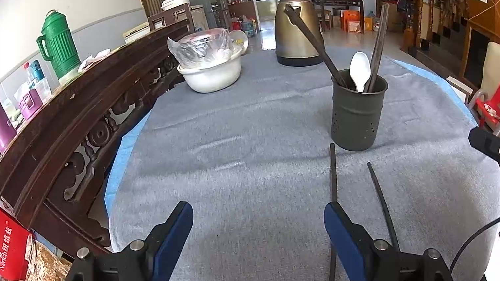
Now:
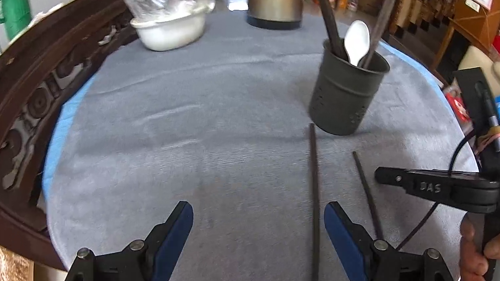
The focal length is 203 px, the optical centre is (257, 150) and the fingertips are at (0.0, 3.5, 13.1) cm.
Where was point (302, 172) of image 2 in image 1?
[324, 183]
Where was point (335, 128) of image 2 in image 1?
[351, 145]
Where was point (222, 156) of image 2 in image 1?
[261, 173]
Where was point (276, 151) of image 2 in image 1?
[303, 167]
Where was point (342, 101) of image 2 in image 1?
[353, 122]
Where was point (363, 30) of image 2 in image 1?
[363, 59]
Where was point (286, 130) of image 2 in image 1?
[312, 151]
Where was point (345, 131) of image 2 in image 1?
[360, 146]
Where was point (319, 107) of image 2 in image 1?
[337, 129]
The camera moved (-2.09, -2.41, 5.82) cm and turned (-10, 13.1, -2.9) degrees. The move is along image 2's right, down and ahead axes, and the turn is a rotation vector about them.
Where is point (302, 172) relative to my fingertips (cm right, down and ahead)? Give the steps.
Same point in image 1: (324, 183)
Lens distortion: too large to triangulate
Depth by eye ≈ 20.9 cm
Right of the camera = (x − centre x) × depth ÷ focal length = (302 − 257) × 20.9 ÷ 203 = 4.6 cm
Down from the camera = (y − centre y) × depth ÷ focal length = (172 − 150) × 20.9 ÷ 203 = 2.3 cm
Offset = (right, down, depth) − fingertips = (4.6, 2.3, 20.9) − (0.0, 3.5, 13.1) = (4.6, -1.2, 7.8) cm
Would closing now pinch that exact spot? no
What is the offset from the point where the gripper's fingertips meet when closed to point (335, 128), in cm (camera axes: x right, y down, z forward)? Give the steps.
Same point in image 1: (351, 145)
Lens distortion: too large to triangulate
Depth by eye ≈ 23.5 cm
Right of the camera ≈ 9.6 cm
Down from the camera ≈ -2.7 cm
Offset = (right, down, depth) − fingertips = (9.6, -2.7, 23.5) − (0.0, 3.5, 13.1) = (9.6, -6.2, 10.4) cm
Would closing now pinch that exact spot? no
